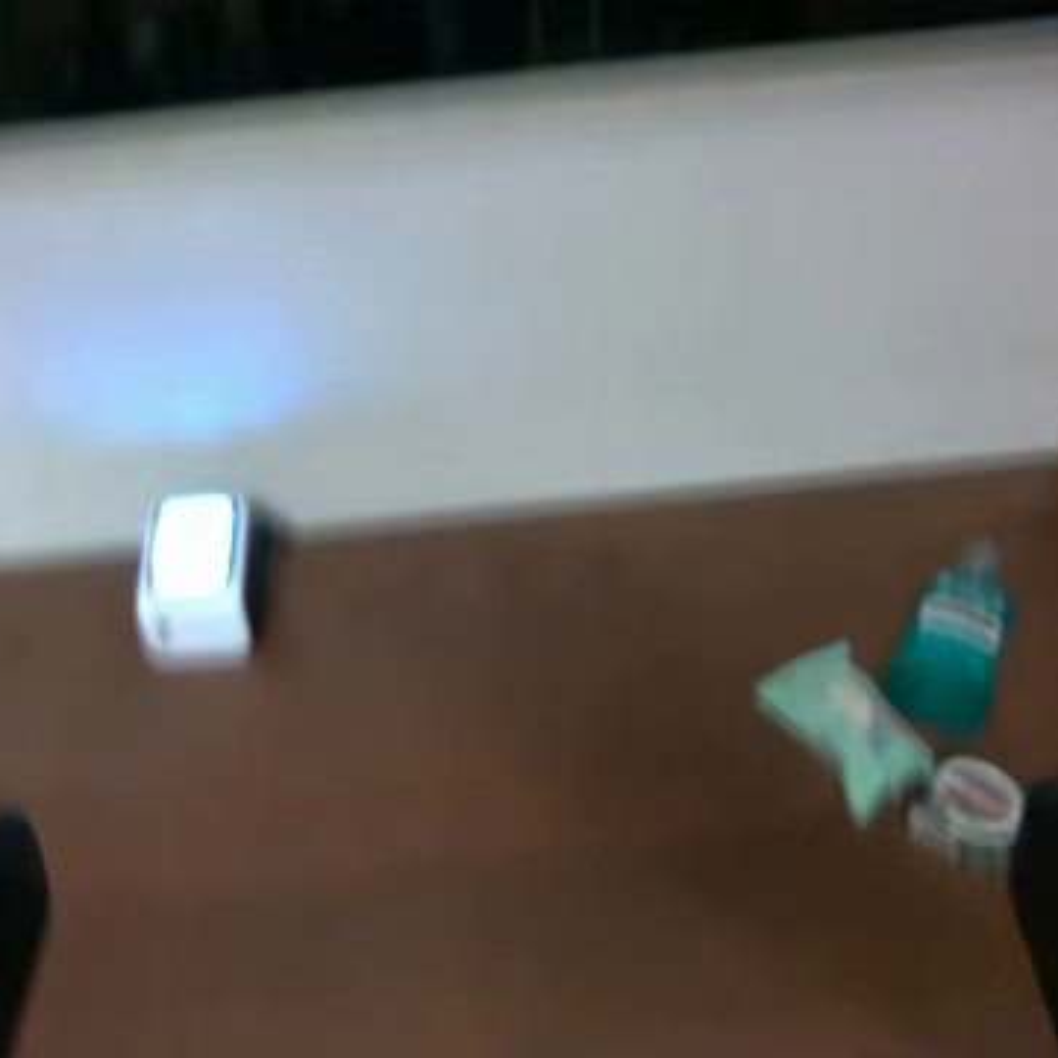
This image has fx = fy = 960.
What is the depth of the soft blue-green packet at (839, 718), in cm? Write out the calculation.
True size ~ 12.5 cm
Opposite edges: (793, 662), (901, 794)
Apparent size = sqrt((901 - 793)**2 + (794 - 662)**2) = 171 px
Depth = focal length * true size / apparent size = 960 * 12.5 / 171 = 70.2 cm
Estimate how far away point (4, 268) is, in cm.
72.4
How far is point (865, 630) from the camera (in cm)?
78.9
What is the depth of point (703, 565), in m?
0.858
